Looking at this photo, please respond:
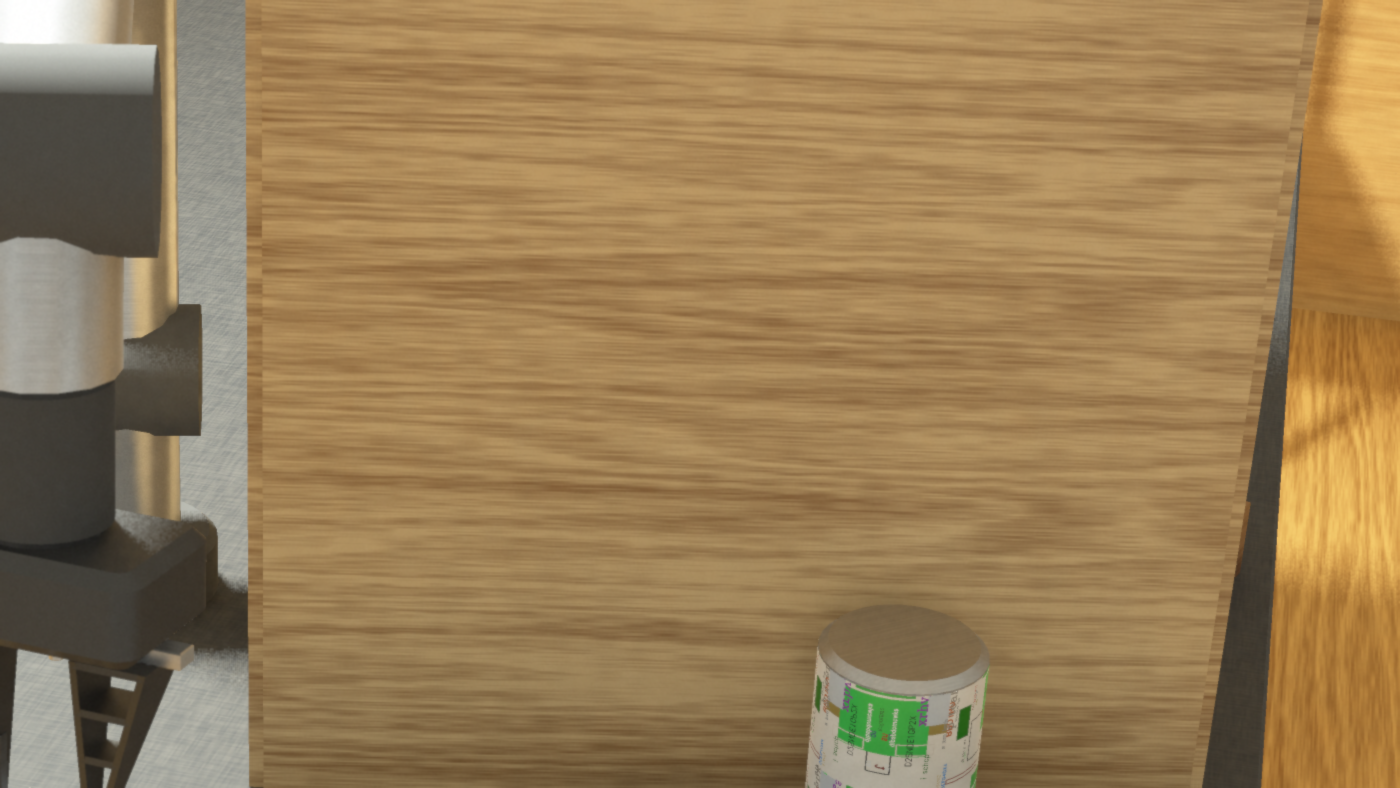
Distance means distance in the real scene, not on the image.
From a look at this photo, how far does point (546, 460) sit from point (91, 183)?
1.393ft

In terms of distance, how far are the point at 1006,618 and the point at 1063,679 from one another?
1.67 inches

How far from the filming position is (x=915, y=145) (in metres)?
1.229

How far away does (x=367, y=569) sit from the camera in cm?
129.8

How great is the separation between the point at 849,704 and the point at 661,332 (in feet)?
0.578

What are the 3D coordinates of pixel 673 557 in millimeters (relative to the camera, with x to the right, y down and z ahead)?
(-12, 72, 1304)

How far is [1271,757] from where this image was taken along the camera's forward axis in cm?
282.0

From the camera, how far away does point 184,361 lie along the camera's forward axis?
4.664 ft

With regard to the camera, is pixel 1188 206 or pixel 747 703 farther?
pixel 747 703

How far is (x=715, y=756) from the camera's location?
1.349 meters

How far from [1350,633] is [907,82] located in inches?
77.13

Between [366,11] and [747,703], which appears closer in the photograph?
[366,11]

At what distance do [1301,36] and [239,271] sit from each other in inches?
33.65

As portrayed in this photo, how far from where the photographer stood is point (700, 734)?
134.4cm

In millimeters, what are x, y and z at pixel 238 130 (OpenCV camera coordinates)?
(-327, -187, 2110)

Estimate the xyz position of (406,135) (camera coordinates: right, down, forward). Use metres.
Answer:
(-0.120, -0.105, 1.214)

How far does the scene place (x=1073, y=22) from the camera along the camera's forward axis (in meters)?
1.211

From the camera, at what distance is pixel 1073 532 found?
1311mm

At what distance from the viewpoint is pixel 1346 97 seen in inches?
145.83

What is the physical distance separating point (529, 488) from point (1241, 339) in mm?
313

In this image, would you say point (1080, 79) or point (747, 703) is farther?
point (747, 703)
